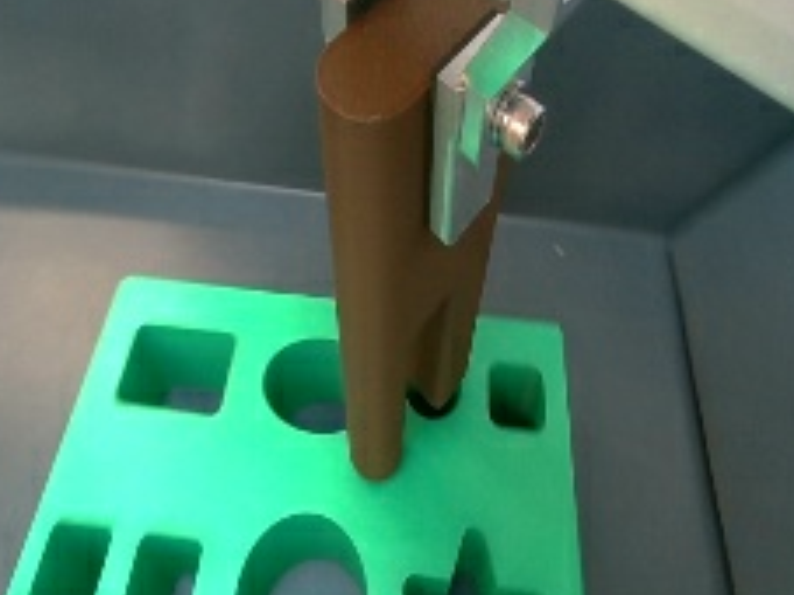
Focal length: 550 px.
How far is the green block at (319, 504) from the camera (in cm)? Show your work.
Actual size ≈ 23.3 cm
Endpoints: (40, 504), (575, 504)
Apparent size = 575 − 40 = 535 px
Distance from the camera = focal length × actual size ÷ apparent size = 550 × 23.3 ÷ 535 = 24.0 cm
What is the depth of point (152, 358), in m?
0.292
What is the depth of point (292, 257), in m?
0.364
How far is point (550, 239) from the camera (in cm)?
37.2
